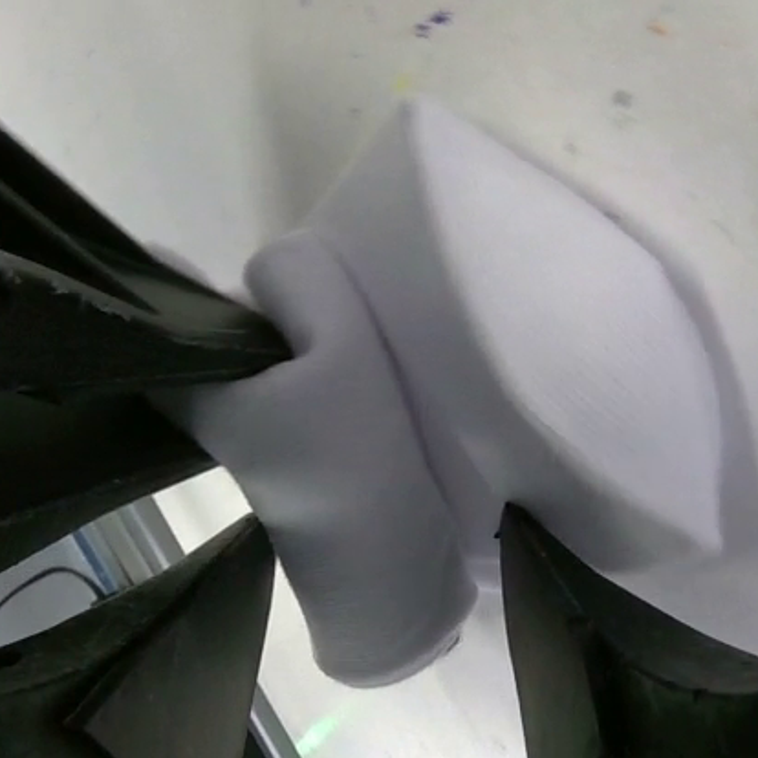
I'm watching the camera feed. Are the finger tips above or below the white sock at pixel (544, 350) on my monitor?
below

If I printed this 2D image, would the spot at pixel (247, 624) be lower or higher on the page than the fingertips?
lower

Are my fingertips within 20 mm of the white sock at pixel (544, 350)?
no

